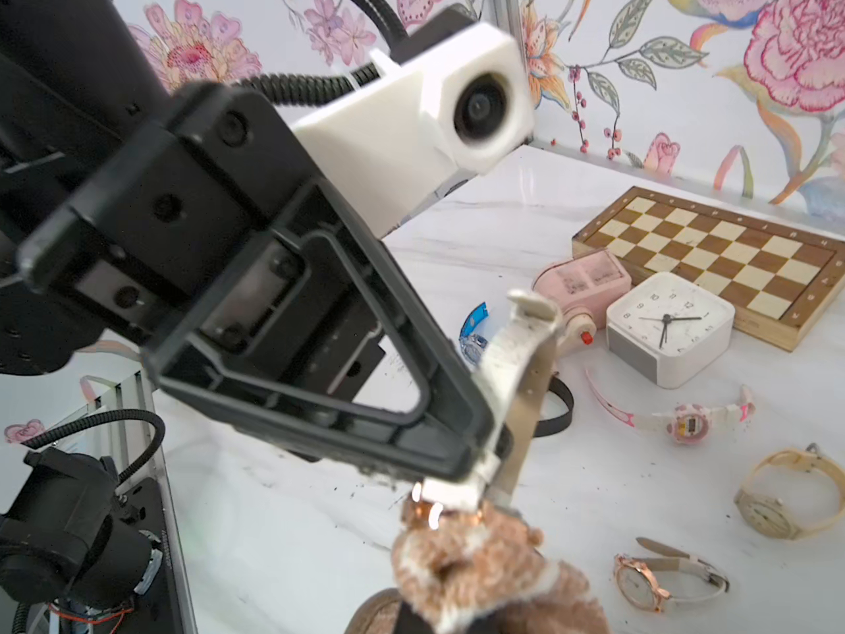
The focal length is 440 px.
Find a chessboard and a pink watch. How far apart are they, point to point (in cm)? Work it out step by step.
Chessboard: pixel (718, 258), depth ≈ 45.4 cm
Pink watch: pixel (685, 422), depth ≈ 35.7 cm
Offset in the image plane ≈ 16.5 cm
Depth offset = 45.4 − 35.7 = 9.7 cm
Straight-line distance = √(offset in the image plane² + depth offset²) = √(16.5² + 9.7²) = 19.1 cm
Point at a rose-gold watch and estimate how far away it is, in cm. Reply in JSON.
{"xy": [667, 579], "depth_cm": 30.7}
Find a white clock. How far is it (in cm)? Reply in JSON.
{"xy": [671, 326], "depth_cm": 40.6}
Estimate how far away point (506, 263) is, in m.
0.592
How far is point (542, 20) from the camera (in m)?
0.694
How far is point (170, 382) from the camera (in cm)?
10.3
